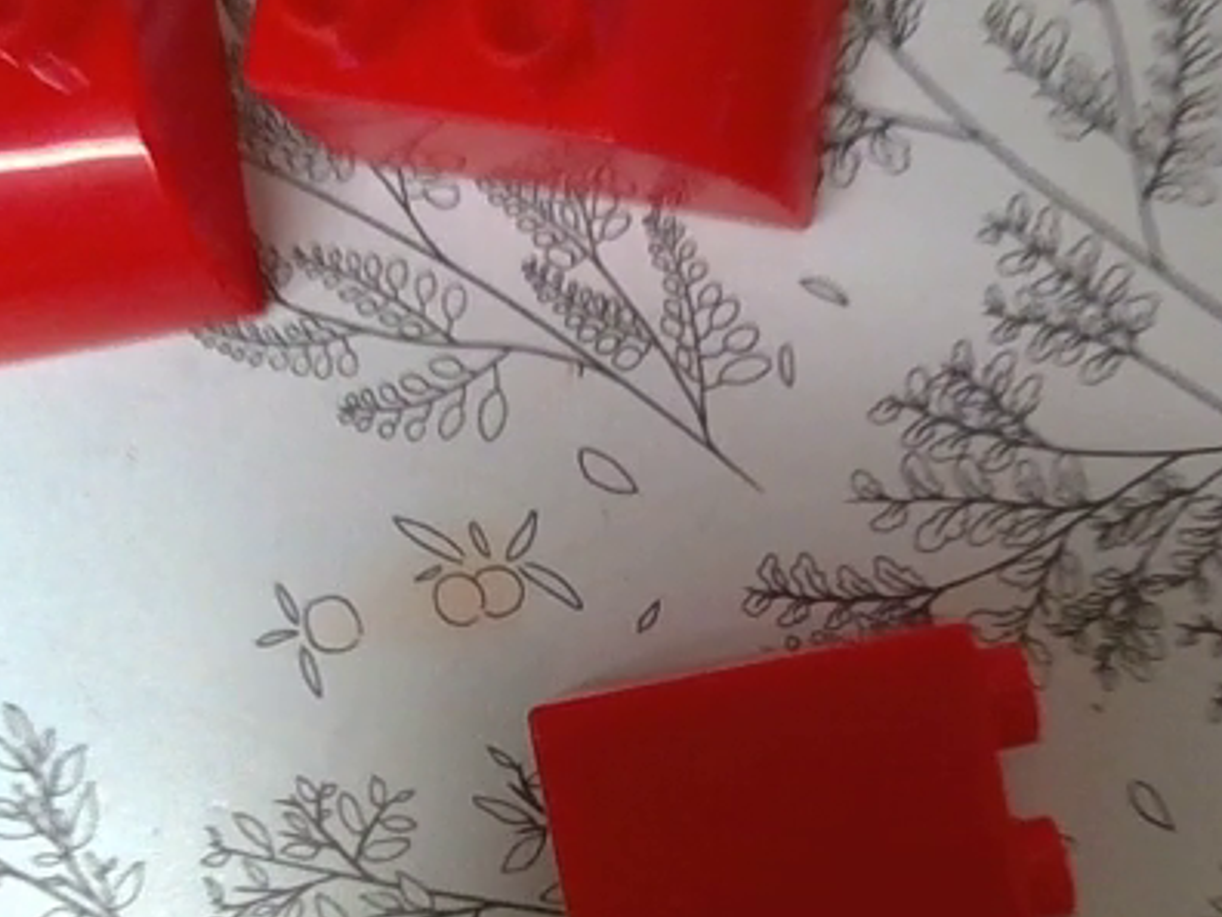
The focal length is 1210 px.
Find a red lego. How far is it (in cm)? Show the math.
Pixel: (791, 847)
Opposite edges: (562, 890), (1004, 804)
Apparent span = √((1004 - 562)² + (890 - 804)²) = 450 px
Real span ≈ 3.7 cm
Distance = focal length · real span / apparent span = 1210 · 3.7 / 450 = 9.9 cm
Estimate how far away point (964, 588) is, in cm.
11.5
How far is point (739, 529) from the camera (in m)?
0.116
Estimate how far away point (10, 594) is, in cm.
11.8
